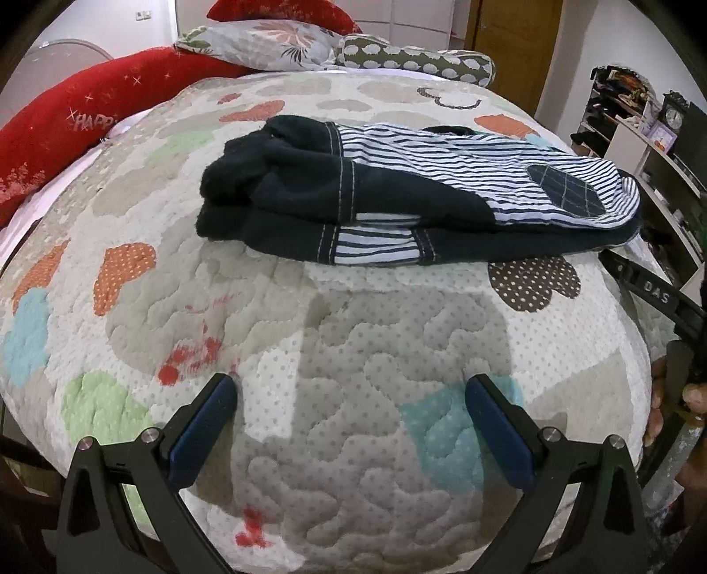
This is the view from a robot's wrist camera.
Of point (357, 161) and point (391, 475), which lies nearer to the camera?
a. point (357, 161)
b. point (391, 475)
b
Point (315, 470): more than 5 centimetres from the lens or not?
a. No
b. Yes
b
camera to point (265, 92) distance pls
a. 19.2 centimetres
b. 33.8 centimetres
b
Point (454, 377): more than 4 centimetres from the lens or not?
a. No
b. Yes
b
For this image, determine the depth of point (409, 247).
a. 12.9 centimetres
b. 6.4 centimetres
a
